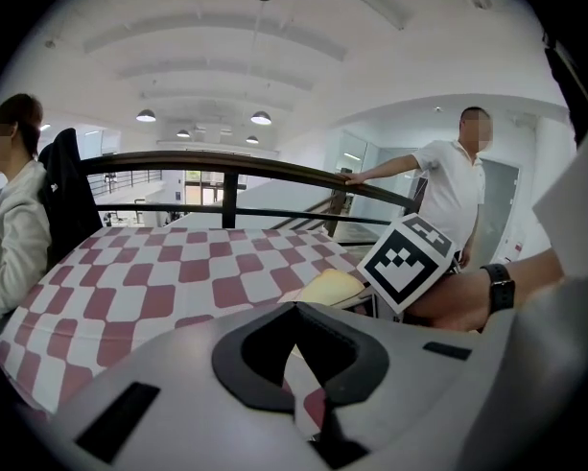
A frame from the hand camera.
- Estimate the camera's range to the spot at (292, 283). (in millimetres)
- 326 mm
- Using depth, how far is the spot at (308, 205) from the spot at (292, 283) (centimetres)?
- 194.1 cm
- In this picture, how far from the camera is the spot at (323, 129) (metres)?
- 2.772 m
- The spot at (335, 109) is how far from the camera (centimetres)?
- 213.9 cm
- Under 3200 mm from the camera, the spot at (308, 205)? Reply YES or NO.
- YES
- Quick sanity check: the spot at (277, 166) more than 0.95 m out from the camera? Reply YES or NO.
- NO
